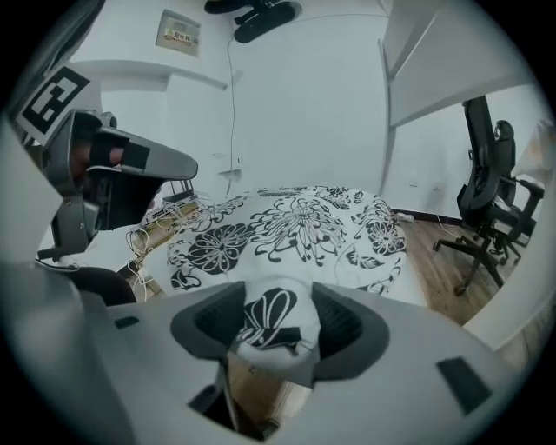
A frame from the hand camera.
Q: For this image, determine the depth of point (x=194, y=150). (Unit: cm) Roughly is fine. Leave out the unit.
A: 91
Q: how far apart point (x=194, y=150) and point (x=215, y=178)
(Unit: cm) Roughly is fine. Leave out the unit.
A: 31
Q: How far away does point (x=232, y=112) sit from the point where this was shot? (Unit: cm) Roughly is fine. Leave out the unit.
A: 110
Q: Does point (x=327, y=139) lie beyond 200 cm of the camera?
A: No
